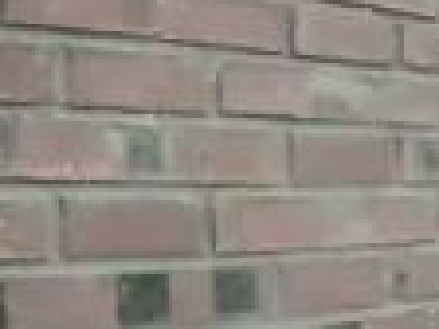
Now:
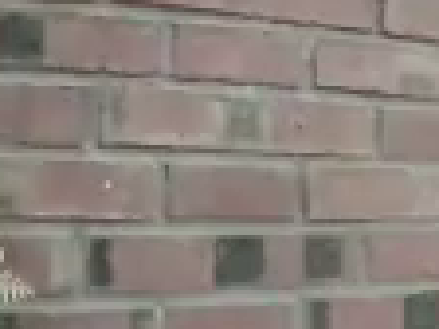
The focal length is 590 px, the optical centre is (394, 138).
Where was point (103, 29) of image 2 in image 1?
out of view
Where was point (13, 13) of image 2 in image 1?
out of view
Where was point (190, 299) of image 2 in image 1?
out of view
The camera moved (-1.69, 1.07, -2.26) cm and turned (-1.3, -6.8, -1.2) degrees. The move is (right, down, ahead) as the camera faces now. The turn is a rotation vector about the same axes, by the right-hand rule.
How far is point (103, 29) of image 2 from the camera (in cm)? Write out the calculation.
Match in image 1: out of view, so can't triangulate
Depth by eye ≈ 45.7 cm
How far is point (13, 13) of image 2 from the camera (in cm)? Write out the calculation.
Match in image 1: out of view, so can't triangulate
Depth by eye ≈ 42.4 cm
